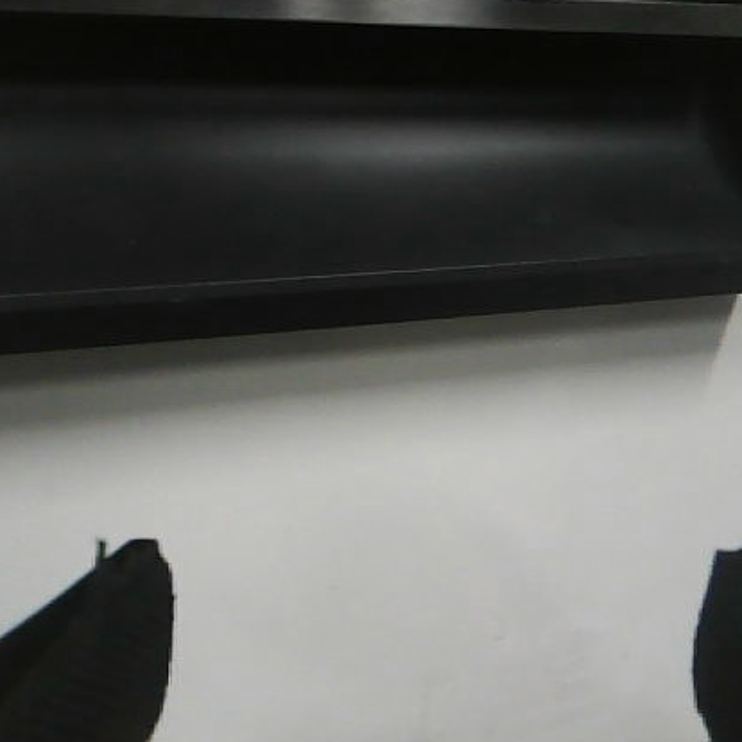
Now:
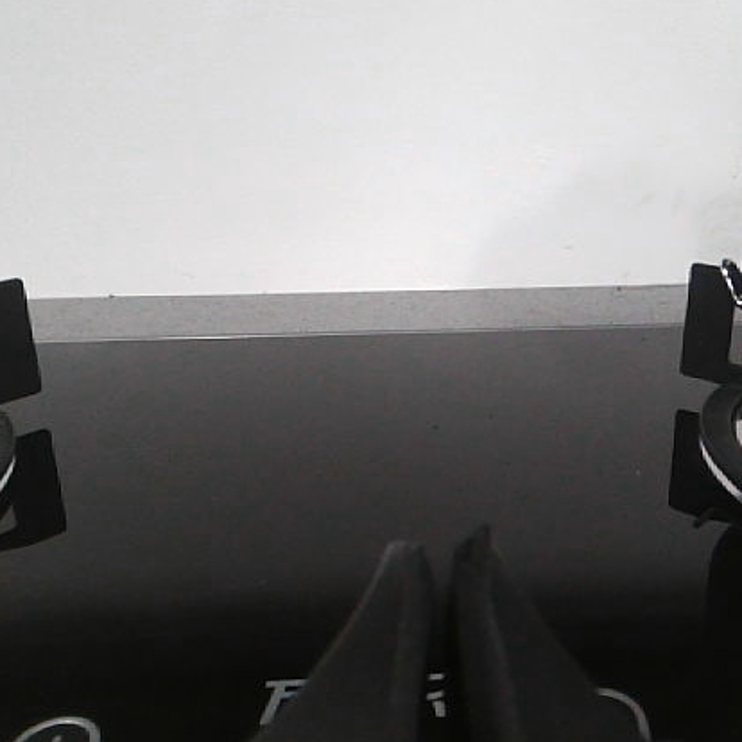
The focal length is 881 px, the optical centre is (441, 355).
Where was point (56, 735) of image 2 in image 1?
out of view
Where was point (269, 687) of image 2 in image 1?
out of view
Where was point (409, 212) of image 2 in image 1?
out of view
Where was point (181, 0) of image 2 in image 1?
out of view
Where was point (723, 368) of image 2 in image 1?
out of view
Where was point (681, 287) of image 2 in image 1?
out of view
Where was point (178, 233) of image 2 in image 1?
out of view
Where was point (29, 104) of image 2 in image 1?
out of view
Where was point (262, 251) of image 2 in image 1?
out of view
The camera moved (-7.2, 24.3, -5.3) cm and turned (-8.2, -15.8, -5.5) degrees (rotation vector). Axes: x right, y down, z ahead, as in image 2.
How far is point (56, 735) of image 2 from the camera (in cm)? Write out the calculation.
In image 1: out of view, so can't triangulate
Depth by eye ≈ 16.0 cm
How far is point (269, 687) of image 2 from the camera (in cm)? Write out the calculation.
In image 1: out of view, so can't triangulate
Depth by eye ≈ 23.2 cm
